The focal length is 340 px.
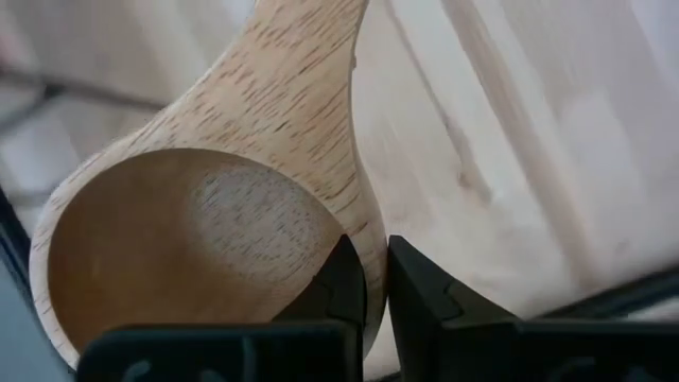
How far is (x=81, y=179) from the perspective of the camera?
0.084 m

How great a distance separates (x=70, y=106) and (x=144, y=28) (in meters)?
0.127

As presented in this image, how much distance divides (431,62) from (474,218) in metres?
0.159

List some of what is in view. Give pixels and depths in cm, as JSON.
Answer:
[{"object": "brown wooden mug", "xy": [201, 233], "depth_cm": 12.0}]

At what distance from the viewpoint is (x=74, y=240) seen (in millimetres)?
94

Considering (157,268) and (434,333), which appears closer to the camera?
(434,333)

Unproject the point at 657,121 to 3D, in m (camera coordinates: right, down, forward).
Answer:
(0.288, -0.067, 0.311)

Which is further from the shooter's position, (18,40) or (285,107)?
(18,40)

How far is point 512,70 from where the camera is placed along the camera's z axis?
323 millimetres

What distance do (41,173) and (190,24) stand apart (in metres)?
0.252

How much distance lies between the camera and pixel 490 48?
324mm

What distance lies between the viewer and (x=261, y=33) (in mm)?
80

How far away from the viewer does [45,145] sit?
398 mm

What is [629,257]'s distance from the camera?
1.062 feet

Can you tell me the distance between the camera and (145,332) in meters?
0.035

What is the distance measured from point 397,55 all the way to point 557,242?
0.787 feet

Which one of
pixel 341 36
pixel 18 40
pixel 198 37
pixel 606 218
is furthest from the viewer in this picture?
pixel 18 40

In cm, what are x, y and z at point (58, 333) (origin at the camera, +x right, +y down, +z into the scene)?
(-7.6, 3.7, 9.1)
